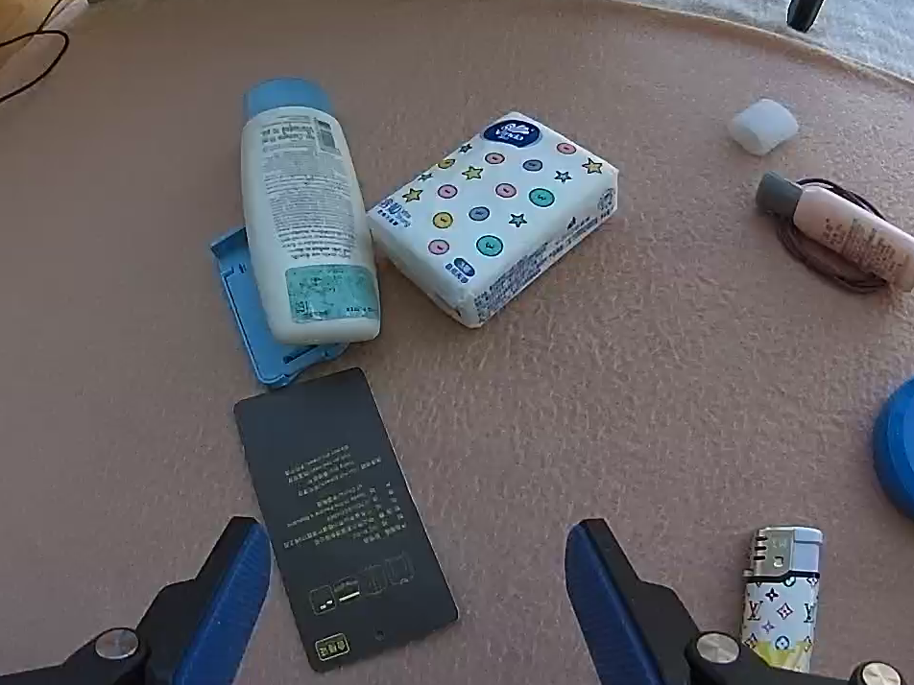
Q: Suppose you tipped the photo onto its side so its top edge faced right. Which of the white lotion bottle at (307,220) or the patterned lighter would sit nearer the right edge?
A: the white lotion bottle
Q: If this image were projected onto a thin translucent screen, which side of the dark printed card at (346,517) would the small white cap at (763,127) seem to be on, right or left, to someone standing beside the projector?
A: right
Q: If this camera image were flipped horizontally once, which side of the dark printed card at (346,517) would the patterned tissue pack be on: right or left?
A: left
Q: To narrow the gap between the patterned tissue pack and the patterned lighter by nudging only the patterned lighter, which side of the patterned lighter do you touch, left or right, in the camera's view?
A: right
Q: To switch this shot from landscape to portrait, suppose you rotate it a quarter turn to the right, clockwise. Would the patterned lighter then sit above or below the white lotion bottle at (307,220)?
A: below
